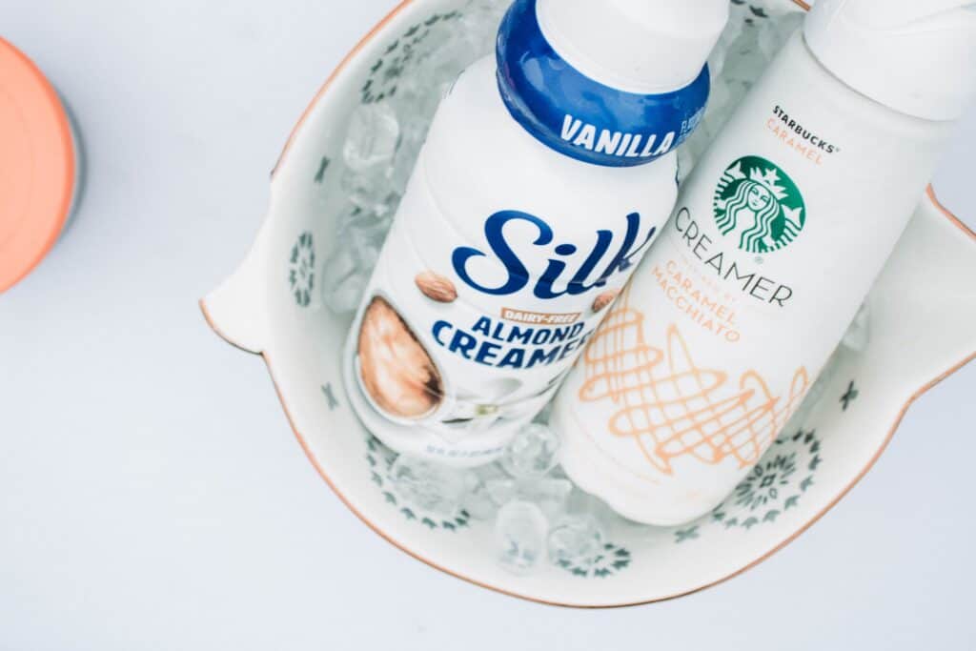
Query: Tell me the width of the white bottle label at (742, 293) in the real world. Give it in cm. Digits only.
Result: 6.4
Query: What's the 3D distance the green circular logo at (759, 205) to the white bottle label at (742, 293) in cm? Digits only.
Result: 2.7
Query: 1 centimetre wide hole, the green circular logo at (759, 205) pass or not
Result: no
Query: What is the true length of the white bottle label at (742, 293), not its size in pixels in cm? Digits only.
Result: 14.8
